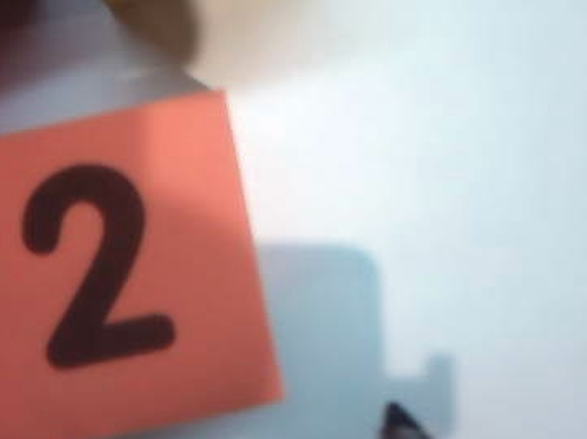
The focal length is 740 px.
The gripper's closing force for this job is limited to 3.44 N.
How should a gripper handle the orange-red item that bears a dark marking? It should be grasped gently by its edges so that the printed face is not scuffed.
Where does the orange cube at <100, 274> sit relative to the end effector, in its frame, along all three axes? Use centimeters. left by 0.6 cm / up by 0.3 cm / forward by 2.7 cm
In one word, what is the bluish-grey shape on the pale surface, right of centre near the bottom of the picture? Shadow
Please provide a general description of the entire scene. An orange-red square face bearing a dark numeral is on the left side of the view, against a pale, brightly lit surface. A bluish-grey shadow falls on the surface to its right, and a dark pointed tip appears at the bottom edge. The top left corner contains blurred dark and brownish shapes.
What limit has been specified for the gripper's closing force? 3.44 N
